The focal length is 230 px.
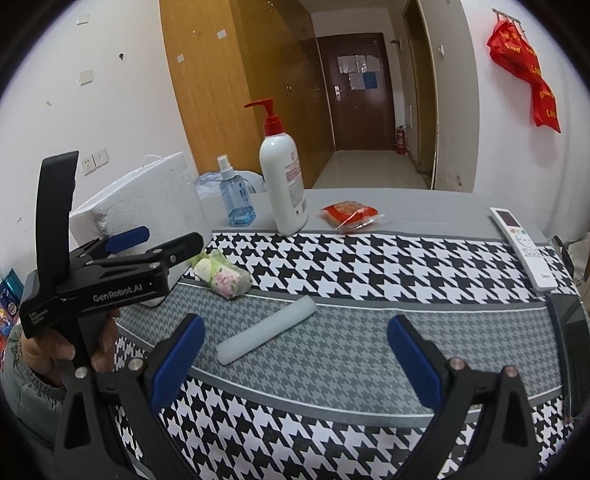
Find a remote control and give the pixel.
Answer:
(523, 247)

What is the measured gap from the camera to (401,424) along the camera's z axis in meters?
0.117

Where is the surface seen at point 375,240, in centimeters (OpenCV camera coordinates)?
(10.9, -1.4, 29.4)

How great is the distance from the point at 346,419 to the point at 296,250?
0.727 ft

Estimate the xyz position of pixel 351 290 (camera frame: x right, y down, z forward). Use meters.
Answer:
(0.061, 0.042, 0.237)

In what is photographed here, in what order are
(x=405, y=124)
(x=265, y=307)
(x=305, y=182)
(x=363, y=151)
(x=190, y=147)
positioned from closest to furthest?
(x=265, y=307) < (x=190, y=147) < (x=305, y=182) < (x=405, y=124) < (x=363, y=151)

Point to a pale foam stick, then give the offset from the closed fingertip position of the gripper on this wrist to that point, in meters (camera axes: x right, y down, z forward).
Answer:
(266, 334), offset (-0.029, 0.041, 0.072)

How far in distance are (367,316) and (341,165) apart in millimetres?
2963

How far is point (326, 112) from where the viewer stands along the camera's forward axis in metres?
2.973

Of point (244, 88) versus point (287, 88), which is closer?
point (244, 88)

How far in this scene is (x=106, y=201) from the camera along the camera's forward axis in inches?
7.31

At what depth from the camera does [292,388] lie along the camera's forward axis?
0.534 ft

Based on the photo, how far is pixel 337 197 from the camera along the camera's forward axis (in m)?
0.417

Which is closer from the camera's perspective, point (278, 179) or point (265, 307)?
point (265, 307)

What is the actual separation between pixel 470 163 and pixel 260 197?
1.223m

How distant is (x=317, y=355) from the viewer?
0.184 m

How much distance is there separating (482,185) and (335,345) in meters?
1.303

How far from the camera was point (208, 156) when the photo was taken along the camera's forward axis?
1459mm

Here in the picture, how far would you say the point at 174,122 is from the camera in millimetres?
1241
